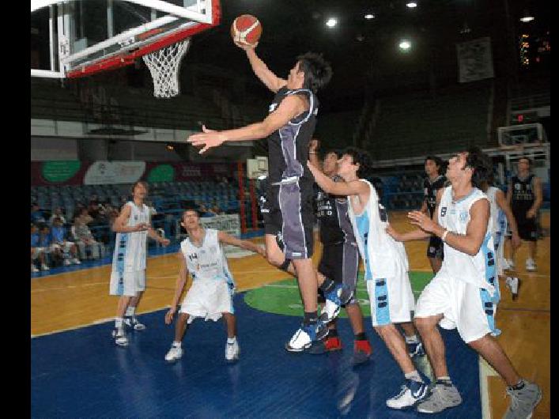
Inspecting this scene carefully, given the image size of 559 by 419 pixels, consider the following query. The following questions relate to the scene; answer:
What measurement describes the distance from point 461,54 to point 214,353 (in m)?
25.3

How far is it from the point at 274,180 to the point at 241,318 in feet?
9.61

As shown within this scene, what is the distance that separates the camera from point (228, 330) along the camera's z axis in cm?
486

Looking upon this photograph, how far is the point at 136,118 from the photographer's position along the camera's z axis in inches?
877

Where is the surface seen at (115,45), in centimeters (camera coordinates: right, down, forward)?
(-187, -188, 590)

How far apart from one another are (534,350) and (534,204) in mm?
4439

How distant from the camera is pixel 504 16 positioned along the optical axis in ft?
84.2

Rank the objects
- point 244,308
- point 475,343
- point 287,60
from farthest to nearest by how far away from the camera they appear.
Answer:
point 287,60 > point 244,308 > point 475,343

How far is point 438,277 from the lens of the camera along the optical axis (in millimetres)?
3645

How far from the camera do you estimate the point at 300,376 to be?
13.9 ft

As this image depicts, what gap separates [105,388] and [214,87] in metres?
25.7

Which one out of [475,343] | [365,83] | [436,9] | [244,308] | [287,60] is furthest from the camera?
[365,83]

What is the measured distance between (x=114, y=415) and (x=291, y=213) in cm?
195

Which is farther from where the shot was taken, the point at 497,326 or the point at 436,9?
the point at 436,9

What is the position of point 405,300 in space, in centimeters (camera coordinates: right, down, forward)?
(97, 70, 394)

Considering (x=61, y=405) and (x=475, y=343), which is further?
(x=61, y=405)

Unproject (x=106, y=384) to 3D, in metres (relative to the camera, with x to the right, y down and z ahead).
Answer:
(-1.45, 1.47, 4.33)

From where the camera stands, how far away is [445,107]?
1110 inches

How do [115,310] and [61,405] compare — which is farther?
[115,310]

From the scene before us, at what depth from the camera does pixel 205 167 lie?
25057 mm

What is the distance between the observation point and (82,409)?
382 cm

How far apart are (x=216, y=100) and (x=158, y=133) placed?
6.25 meters

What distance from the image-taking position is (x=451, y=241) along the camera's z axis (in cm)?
335
